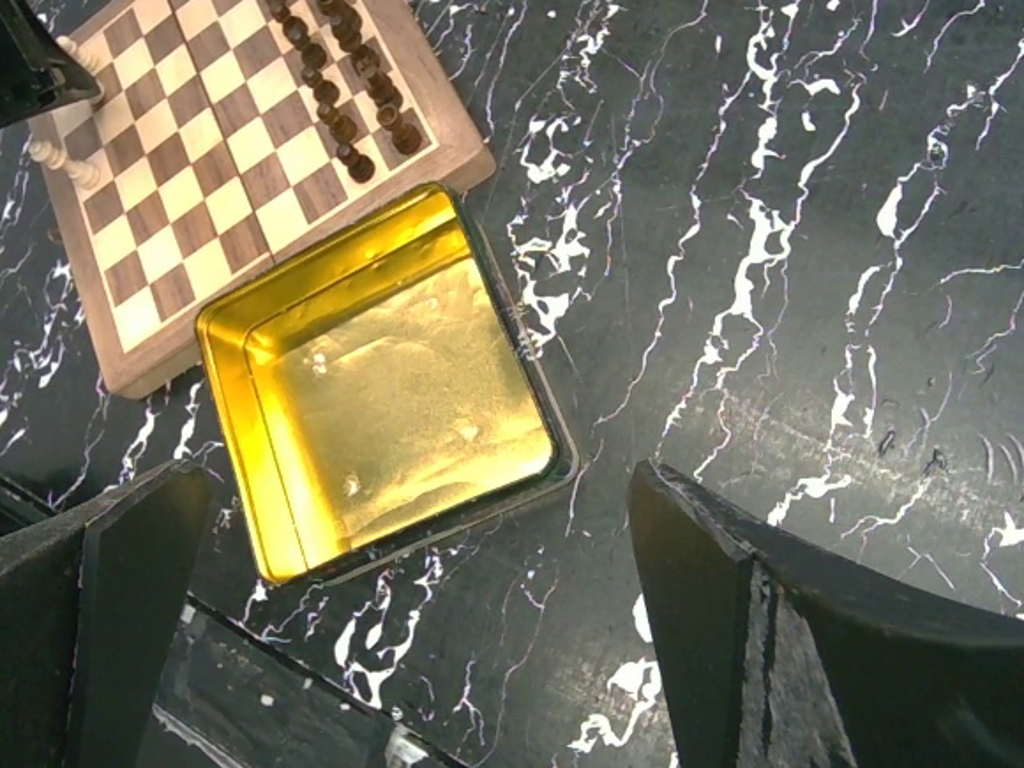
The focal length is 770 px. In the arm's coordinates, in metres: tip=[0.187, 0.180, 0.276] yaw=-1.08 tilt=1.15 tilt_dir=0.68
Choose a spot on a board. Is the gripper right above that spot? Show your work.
Board: at (223, 193)
Spot straight below the gripper: (629, 538)
Offset right in the picture ~ -0.239 m
Offset up in the picture ~ 0.222 m
Picture right, in the arm's axes = (cos(yaw), sin(yaw)) = (cos(-1.08), sin(-1.08)) = (0.471, -0.882)
Picture up, in the arm's axes = (-sin(yaw), cos(yaw)) = (0.882, 0.471)
Move = offset right * picture right + offset up * picture up = -0.239 * (0.471, -0.882) + 0.222 * (0.882, 0.471) = (0.083, 0.315) m
Target = tip + move = (0.187, 0.180) + (0.083, 0.315) = (0.270, 0.495) m
Length of the move = sqrt(0.083**2 + 0.315**2) = 0.326 m
Lined up (within 0.02 m)? 0.326 >= 0.02, so no
